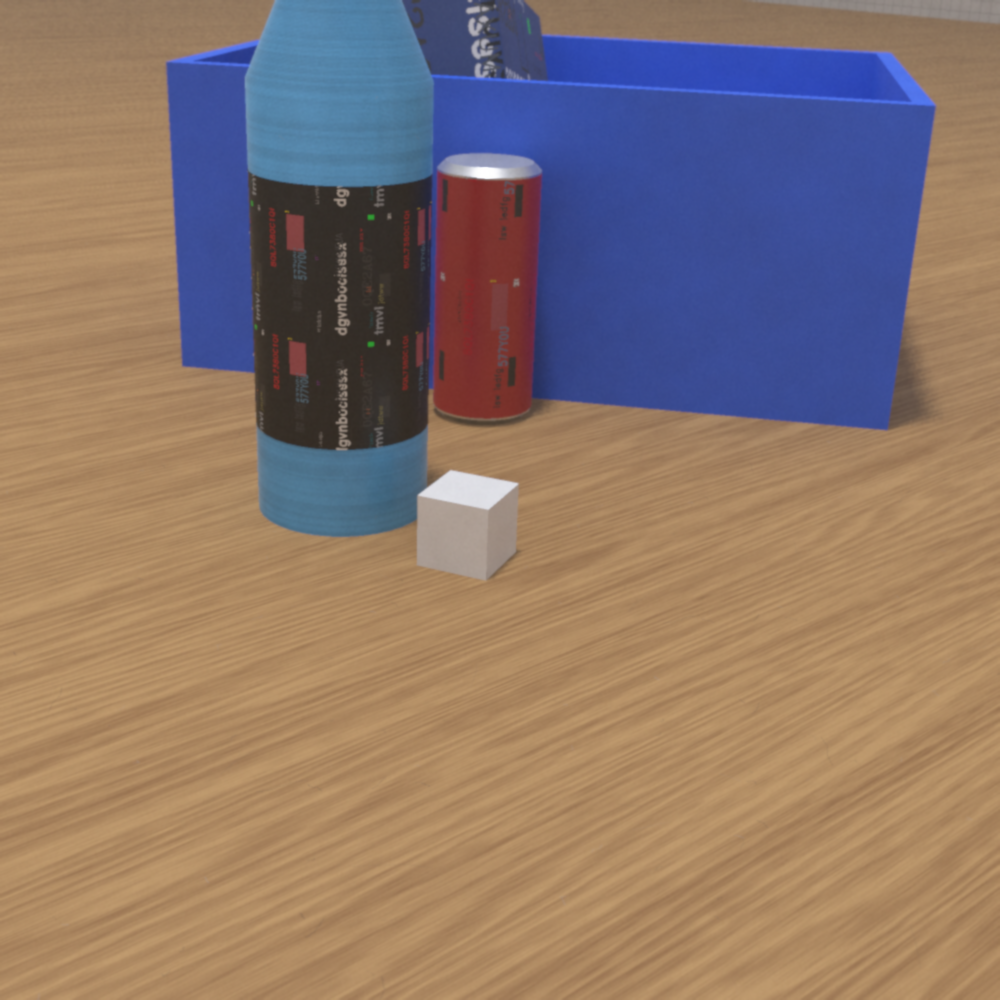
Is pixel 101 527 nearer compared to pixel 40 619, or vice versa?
pixel 40 619

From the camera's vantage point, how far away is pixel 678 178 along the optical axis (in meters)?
0.735

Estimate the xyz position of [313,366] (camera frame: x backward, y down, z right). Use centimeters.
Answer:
(-58.3, -5.5, -7.7)

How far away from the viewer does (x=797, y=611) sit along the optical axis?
562mm

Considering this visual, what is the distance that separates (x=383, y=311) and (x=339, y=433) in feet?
0.180

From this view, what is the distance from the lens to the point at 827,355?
75.6 centimetres

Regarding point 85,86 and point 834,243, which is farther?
point 85,86

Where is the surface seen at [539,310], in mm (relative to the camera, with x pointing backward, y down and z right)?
(-774, -103, 22)

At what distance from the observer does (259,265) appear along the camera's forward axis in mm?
583

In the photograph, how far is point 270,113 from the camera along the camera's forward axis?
1.810 ft

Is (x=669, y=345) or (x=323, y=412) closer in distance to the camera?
(x=323, y=412)

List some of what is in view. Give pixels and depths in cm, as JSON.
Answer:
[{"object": "can", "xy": [485, 286], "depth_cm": 71.7}]

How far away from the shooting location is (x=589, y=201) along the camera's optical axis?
0.747 meters

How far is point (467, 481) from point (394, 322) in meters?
0.072

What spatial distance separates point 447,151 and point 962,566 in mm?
342

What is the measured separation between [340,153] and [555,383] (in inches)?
10.46

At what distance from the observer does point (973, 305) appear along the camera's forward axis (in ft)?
3.356

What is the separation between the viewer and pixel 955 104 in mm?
2160
